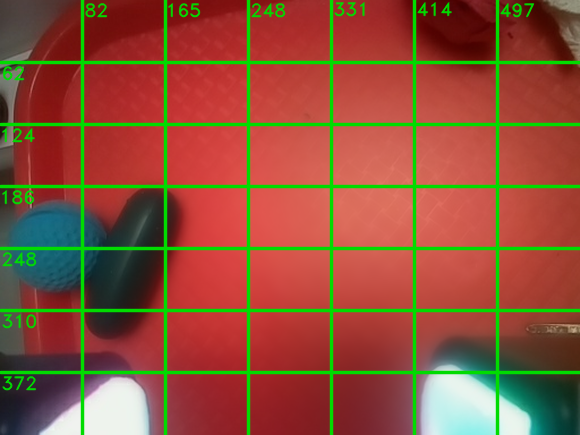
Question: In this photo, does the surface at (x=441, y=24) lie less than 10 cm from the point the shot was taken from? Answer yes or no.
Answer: no

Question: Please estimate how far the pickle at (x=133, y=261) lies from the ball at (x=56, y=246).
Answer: 3.3 cm

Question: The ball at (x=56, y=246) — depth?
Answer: 15.2 cm

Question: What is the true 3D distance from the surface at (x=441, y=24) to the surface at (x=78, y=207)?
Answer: 17.6 cm

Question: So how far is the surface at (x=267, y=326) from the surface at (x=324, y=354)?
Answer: 2.8 cm

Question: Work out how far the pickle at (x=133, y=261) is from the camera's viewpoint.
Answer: 15.8 cm

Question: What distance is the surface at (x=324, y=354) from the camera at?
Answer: 16.2 cm

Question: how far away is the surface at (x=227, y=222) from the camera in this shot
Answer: 17.4 cm

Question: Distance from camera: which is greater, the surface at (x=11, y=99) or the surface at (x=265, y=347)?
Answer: the surface at (x=11, y=99)

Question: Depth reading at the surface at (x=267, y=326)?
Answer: 16.7 cm

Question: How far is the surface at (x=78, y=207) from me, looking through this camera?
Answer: 16.5 cm

